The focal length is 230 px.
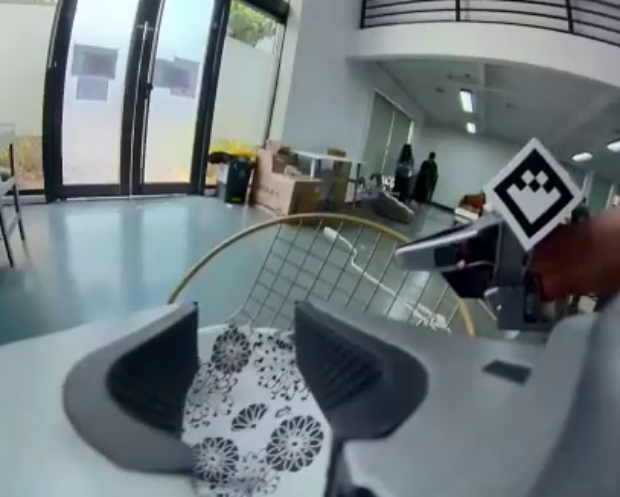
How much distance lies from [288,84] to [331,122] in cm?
110.4

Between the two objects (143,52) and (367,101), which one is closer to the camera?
(143,52)

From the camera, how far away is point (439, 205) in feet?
24.03

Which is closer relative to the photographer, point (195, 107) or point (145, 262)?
point (145, 262)

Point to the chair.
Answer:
[267,234]

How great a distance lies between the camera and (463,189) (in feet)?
22.10

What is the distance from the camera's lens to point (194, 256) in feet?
4.73

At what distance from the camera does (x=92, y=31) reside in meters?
0.80

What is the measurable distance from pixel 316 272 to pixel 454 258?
1.55 m

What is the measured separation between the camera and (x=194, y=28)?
1.46 meters

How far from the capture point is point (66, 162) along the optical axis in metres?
1.24

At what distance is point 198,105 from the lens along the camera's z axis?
1.97m

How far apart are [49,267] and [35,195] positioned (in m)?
1.18

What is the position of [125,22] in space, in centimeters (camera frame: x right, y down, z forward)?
(-156.6, -200.0, 96.6)

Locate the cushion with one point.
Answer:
[252, 418]

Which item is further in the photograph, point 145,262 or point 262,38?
point 262,38

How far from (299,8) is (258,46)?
2.663 feet

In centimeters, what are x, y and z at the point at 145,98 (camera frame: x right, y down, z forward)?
(-154.4, -141.2, 150.8)

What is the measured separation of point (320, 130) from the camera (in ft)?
10.64
